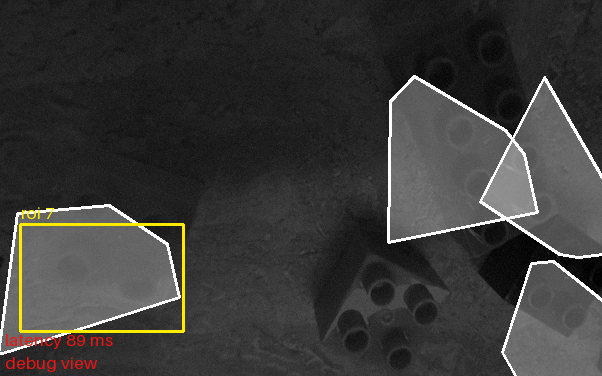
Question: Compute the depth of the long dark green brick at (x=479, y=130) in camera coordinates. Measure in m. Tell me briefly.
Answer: 0.132 meters, roughly.

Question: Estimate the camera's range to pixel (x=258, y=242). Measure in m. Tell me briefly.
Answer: Looks like 0.156 meters.

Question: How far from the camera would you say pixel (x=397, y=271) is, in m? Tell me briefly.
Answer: Close to 0.142 meters.

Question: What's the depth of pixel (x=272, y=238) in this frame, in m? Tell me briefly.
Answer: 0.156 meters.

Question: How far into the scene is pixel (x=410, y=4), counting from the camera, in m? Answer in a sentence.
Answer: The depth is 0.141 meters.

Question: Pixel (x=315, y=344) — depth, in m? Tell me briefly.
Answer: Estimated at 0.167 meters.

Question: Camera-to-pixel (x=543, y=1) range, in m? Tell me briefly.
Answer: Approximately 0.143 meters.

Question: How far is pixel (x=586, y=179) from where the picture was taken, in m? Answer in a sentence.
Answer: The camera is 0.159 meters from pixel (x=586, y=179).

